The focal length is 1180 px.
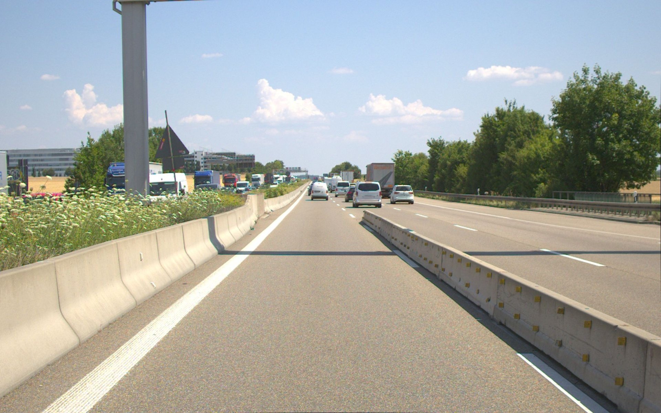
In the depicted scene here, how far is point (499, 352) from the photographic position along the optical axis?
10859mm

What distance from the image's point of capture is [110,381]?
9119 mm

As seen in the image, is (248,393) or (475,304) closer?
(248,393)

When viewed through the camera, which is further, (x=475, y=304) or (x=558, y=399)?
(x=475, y=304)

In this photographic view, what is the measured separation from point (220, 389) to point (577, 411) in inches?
104

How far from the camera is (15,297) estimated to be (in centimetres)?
922

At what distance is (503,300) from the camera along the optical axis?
1361 centimetres

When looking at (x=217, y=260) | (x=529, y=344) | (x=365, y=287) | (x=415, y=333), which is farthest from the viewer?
(x=217, y=260)

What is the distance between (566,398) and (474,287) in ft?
23.0

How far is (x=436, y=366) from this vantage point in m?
10.2

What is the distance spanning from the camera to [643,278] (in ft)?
65.4

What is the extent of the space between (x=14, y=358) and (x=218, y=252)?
51.4 ft

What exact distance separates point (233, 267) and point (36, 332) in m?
12.2

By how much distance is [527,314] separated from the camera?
12171 mm

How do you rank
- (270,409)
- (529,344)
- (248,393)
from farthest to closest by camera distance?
(529,344) > (248,393) > (270,409)

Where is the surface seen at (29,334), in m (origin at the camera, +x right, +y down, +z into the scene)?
(-2.41, 1.06, 9.51)

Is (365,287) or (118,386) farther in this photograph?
(365,287)

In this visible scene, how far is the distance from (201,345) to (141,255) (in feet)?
14.6

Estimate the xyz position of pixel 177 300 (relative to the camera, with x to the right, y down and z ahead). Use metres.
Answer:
(-1.98, 1.28, 15.44)

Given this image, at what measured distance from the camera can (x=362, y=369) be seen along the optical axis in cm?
983

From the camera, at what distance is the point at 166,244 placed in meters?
17.9

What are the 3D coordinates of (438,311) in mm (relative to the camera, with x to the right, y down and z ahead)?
(1355, 1335, 14468)

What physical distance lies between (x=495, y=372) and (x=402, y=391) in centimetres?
126
